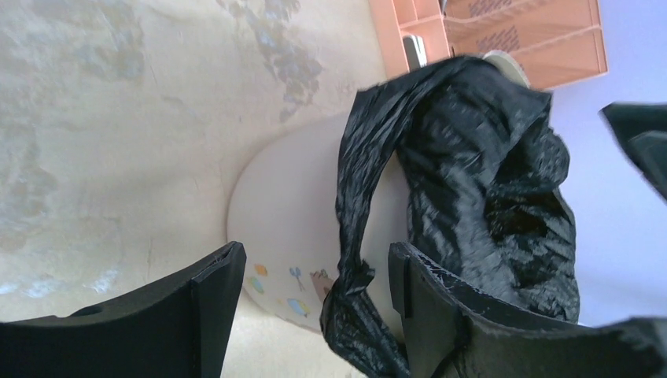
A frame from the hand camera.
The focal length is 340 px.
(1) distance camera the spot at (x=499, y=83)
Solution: It's about 17.9 centimetres away.
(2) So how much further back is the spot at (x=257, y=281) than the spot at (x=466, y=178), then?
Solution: My estimate is 13.4 centimetres.
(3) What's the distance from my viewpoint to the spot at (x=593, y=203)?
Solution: Maybe 72.6 centimetres.
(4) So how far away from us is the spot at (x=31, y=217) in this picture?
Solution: About 23.0 centimetres from the camera.
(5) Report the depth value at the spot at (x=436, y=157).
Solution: Looks like 16.2 centimetres.
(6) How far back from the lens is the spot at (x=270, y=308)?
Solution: About 31.1 centimetres.
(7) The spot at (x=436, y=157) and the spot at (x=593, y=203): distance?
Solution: Just about 76.0 centimetres.
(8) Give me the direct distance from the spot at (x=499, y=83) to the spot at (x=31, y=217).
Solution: Estimated: 31.1 centimetres.
